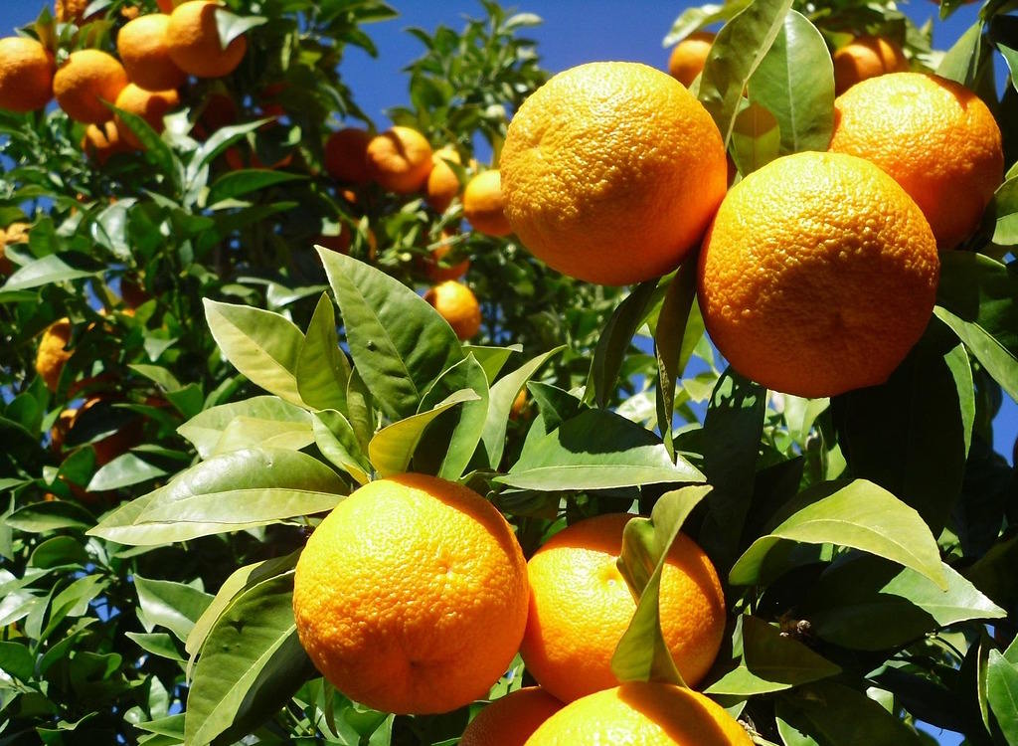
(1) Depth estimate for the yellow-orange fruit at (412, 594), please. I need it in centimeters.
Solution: 41.3
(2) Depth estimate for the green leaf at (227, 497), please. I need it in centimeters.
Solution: 44.8
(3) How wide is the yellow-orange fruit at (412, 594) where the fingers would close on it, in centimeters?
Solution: 7.1
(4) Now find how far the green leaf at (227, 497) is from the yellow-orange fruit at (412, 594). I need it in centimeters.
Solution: 7.5
